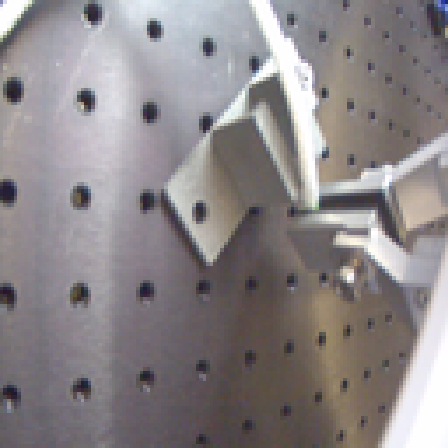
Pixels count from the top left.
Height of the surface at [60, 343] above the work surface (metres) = 0.000
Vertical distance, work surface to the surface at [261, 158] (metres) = 0.023
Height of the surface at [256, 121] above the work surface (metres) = 0.028
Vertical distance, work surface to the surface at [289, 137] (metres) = 0.018
